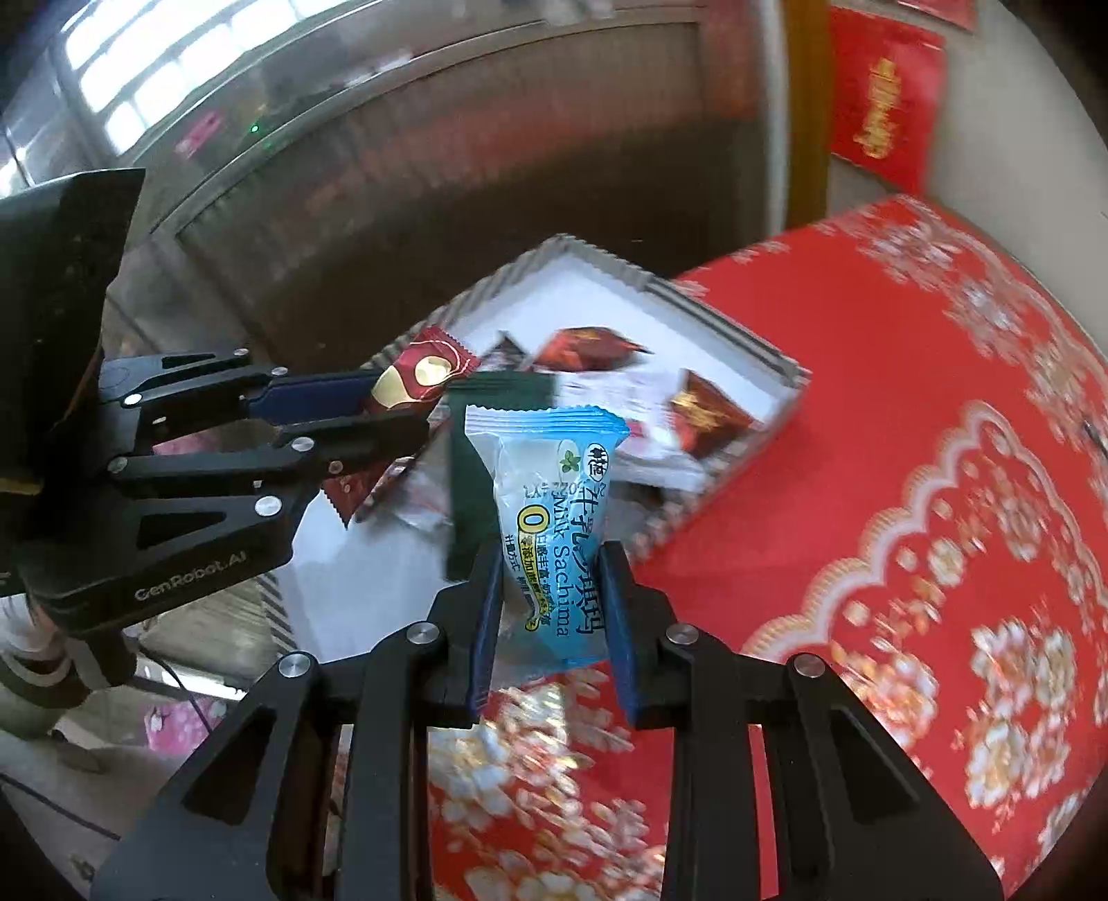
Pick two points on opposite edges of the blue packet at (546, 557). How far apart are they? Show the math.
Actual size ≈ 7.4 cm
Endpoints: (546, 410), (546, 674)
Apparent size = 674 − 410 = 264 px
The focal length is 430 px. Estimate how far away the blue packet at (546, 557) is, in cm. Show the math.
Distance from the camera = focal length × actual size / apparent size = 430 × 7.4 / 264 = 12.1 cm
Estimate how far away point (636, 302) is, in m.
0.284
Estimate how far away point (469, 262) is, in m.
0.422
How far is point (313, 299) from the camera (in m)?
0.363
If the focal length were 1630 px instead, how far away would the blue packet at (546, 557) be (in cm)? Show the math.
Distance from the camera = focal length × actual size / apparent size = 1630 × 7.4 / 264 = 45.7 cm
